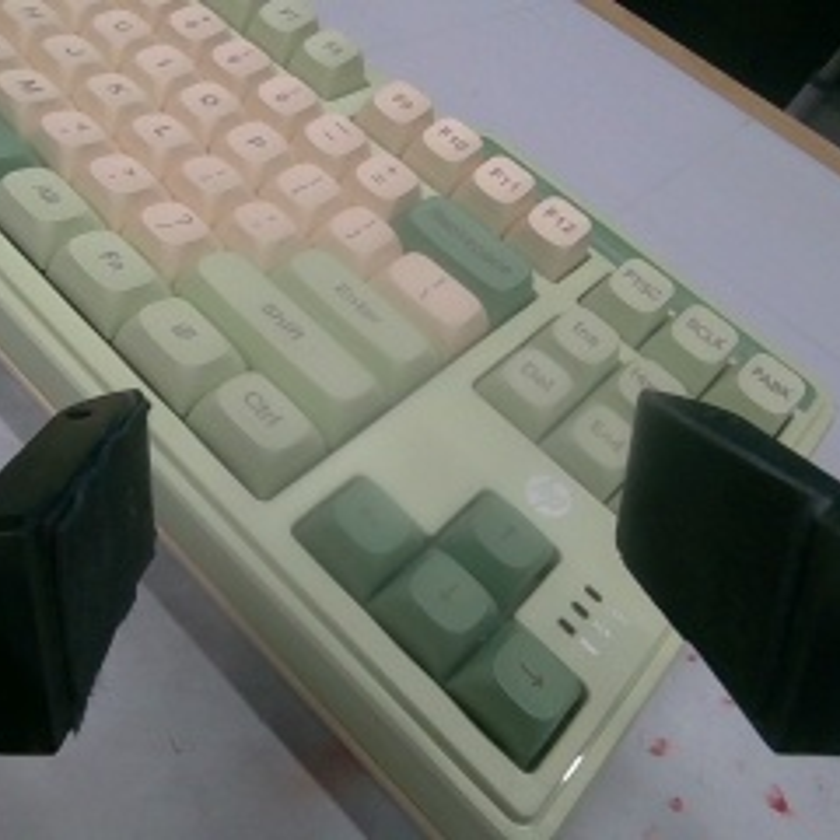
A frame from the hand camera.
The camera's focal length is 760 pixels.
- What's the actual width across the Ctrl key @ (250, 421)? Give it in centimeters. Number only.
= 2.3
- For the keyboard and the Ctrl key @ (250, 421), whose distance to the camera is larger?
= keyboard
